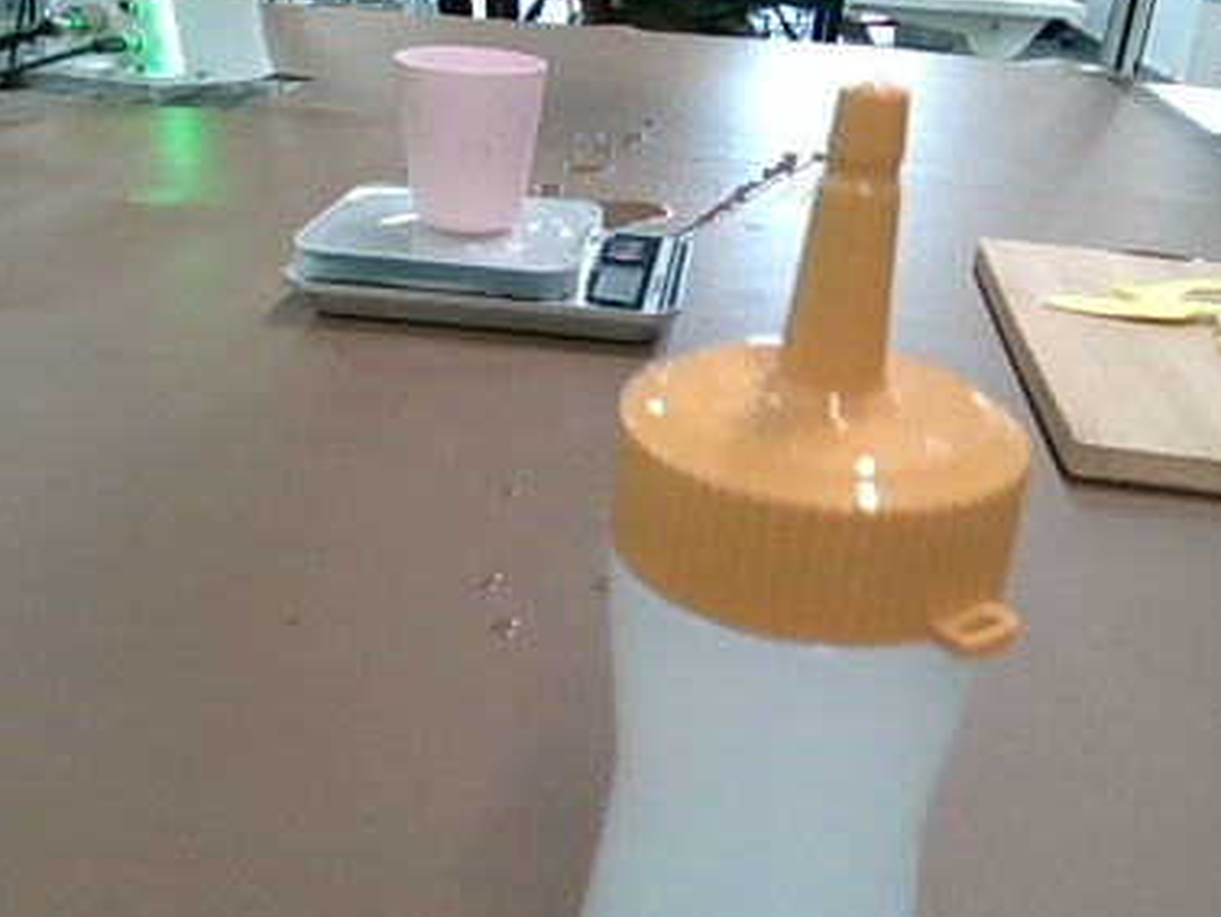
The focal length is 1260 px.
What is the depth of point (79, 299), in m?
0.636
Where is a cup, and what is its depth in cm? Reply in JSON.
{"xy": [467, 98], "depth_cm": 60.6}
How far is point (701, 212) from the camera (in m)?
0.880
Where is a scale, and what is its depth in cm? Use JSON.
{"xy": [561, 277], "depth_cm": 62.0}
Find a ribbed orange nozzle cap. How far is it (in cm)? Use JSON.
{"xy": [821, 490], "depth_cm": 14.1}
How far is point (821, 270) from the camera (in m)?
0.151
